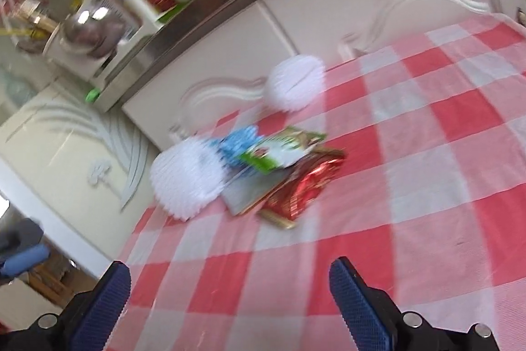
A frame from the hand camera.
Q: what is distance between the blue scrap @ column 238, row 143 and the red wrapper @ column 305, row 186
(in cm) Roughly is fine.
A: Straight line: 11 cm.
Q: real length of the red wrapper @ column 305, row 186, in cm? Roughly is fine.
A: Roughly 8 cm.
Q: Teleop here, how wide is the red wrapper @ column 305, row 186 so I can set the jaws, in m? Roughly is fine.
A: Around 0.03 m, I'd say.
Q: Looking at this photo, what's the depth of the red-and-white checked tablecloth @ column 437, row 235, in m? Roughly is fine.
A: Depth: 0.12 m.
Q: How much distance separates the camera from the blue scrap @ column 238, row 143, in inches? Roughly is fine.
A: I'd estimate 12 in.
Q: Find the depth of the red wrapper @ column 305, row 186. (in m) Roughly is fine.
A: It's 0.21 m away.
